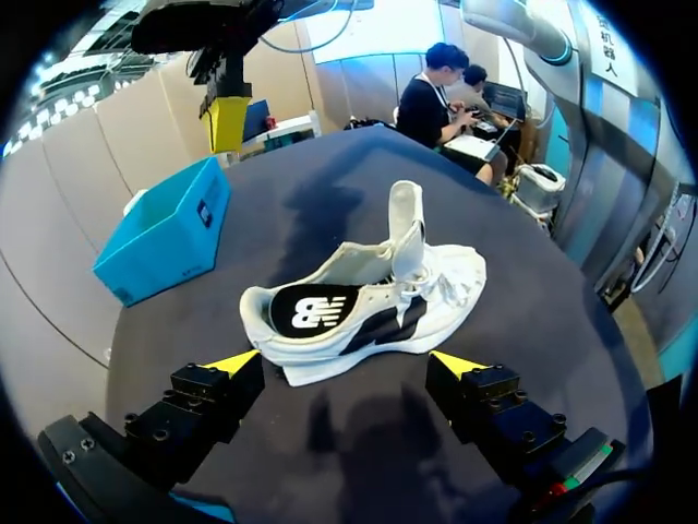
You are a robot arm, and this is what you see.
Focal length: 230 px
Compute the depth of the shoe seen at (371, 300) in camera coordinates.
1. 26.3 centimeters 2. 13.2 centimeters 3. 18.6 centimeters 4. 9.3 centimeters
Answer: 3.
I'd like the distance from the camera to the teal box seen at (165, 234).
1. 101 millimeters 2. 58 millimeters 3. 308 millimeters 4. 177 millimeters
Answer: 3.
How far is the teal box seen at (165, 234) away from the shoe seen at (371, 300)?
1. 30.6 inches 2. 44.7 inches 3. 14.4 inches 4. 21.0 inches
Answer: 3.
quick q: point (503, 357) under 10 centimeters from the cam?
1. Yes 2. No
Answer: 2.
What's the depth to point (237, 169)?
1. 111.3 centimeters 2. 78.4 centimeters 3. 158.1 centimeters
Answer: 2.
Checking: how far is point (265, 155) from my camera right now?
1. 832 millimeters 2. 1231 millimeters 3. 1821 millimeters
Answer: 1.
